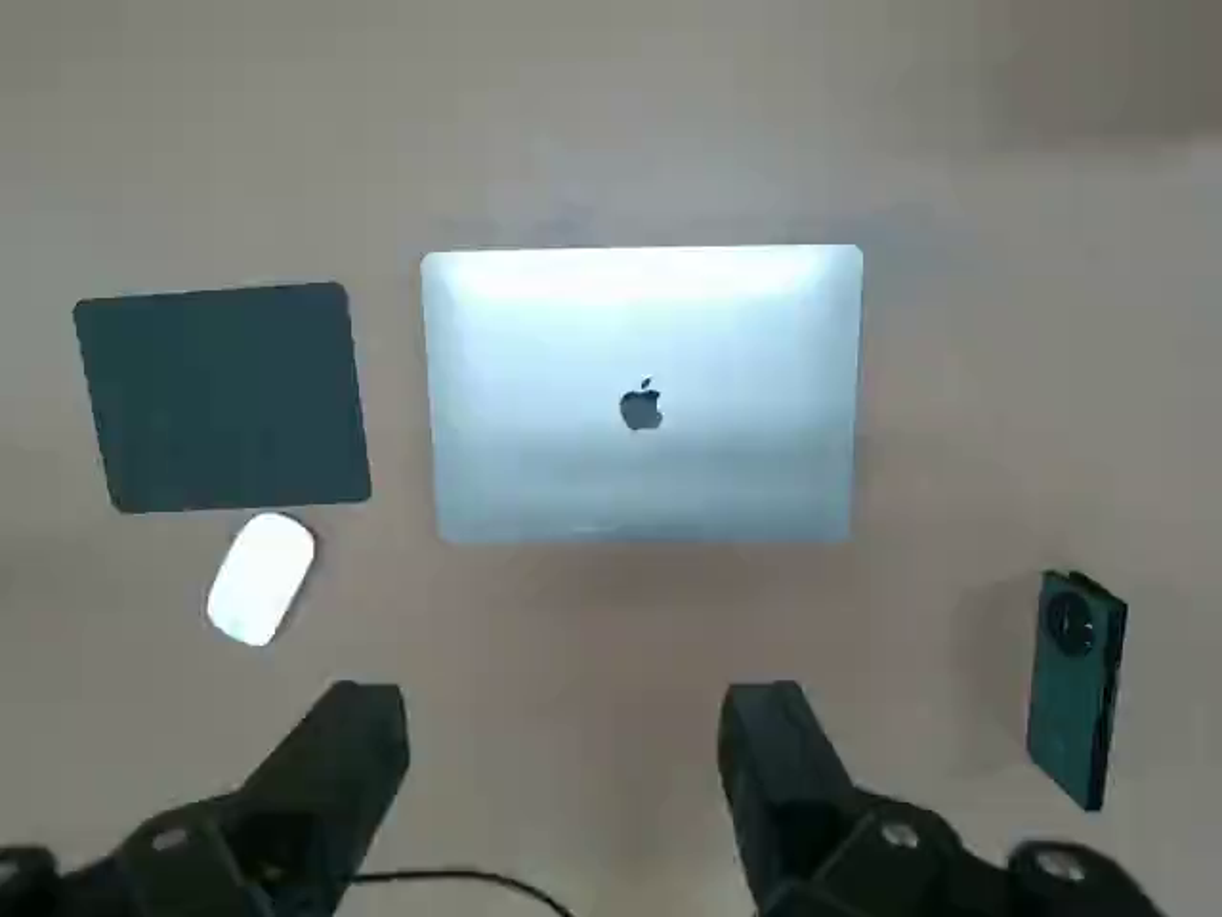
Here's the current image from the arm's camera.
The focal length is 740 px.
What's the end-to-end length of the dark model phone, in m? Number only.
0.163
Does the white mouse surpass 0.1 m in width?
No.
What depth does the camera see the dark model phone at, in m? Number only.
0.527
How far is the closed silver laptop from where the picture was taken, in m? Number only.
0.531
